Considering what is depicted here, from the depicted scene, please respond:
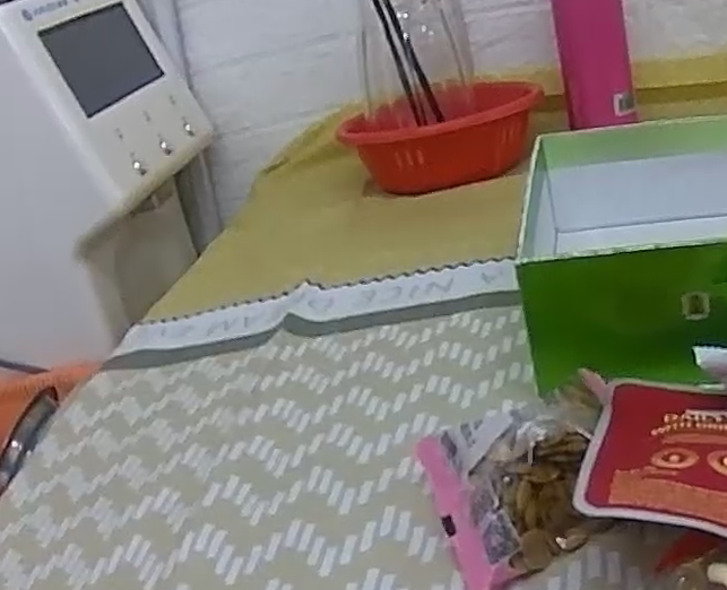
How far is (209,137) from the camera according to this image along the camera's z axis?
0.88 metres

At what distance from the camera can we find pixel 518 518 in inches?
10.63

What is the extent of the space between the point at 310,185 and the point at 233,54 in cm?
18.0

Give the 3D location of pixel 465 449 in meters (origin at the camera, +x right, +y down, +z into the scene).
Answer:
(0.037, 0.056, 0.302)

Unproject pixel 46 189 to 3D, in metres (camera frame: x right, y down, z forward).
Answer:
(-0.281, -0.100, 0.702)

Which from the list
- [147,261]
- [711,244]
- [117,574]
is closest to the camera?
[711,244]

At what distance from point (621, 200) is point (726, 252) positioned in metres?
0.21

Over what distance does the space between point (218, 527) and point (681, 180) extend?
353mm

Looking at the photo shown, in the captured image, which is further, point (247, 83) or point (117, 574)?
point (247, 83)

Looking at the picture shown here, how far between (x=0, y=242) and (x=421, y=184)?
1.276 ft

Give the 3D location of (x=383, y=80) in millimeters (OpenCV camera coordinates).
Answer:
(11, -184, 711)

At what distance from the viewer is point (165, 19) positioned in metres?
0.86

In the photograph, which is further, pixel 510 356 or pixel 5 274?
pixel 5 274

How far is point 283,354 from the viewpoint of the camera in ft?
1.60

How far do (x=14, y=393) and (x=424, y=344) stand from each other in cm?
50.1

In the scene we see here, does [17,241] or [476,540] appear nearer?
[476,540]

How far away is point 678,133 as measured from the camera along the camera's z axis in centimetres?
49.8

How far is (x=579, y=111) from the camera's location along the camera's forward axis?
73.4 cm

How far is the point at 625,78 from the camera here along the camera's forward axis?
0.71m

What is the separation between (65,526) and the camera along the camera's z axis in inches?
15.42

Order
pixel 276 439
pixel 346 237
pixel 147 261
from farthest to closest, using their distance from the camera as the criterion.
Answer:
1. pixel 147 261
2. pixel 346 237
3. pixel 276 439

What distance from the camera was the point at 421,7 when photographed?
69.9 cm

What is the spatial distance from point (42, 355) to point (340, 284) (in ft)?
1.23
